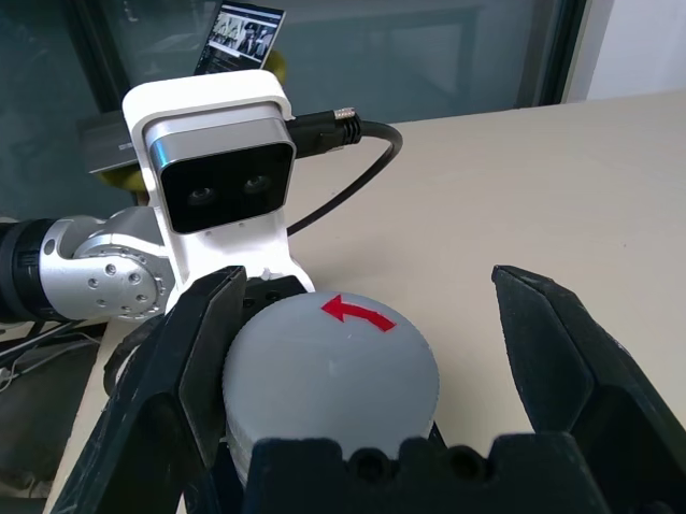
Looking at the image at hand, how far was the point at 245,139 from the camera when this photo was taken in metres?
0.141

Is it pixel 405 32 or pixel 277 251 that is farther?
pixel 405 32

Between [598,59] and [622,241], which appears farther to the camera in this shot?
[598,59]

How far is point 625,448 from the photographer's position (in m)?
0.073

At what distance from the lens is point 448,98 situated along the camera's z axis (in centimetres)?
137.6

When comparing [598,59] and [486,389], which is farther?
[598,59]

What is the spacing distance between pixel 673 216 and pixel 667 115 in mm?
380

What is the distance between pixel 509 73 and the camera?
138.7 centimetres

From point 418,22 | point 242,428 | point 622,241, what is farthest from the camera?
point 418,22

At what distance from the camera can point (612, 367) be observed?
0.260 feet

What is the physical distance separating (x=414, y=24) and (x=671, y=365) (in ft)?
3.810

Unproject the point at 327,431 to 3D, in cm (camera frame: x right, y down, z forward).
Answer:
(-0.3, 3.6, 8.6)

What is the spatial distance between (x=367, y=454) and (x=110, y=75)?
1288 millimetres

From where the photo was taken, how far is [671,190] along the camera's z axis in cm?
51.6

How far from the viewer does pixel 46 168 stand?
123.0cm

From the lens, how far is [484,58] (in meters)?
1.328

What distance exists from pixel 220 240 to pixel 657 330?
0.345 metres

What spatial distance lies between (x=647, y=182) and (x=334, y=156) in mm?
419

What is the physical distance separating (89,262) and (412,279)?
0.895ft

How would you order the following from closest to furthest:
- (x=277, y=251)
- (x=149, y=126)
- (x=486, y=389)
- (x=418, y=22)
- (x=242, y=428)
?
1. (x=242, y=428)
2. (x=149, y=126)
3. (x=277, y=251)
4. (x=486, y=389)
5. (x=418, y=22)

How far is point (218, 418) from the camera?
9.1 cm

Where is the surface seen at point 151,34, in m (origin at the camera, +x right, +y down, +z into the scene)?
(-0.498, -0.576, 1.079)

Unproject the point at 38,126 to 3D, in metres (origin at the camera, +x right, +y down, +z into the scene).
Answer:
(-0.850, -0.364, 1.155)
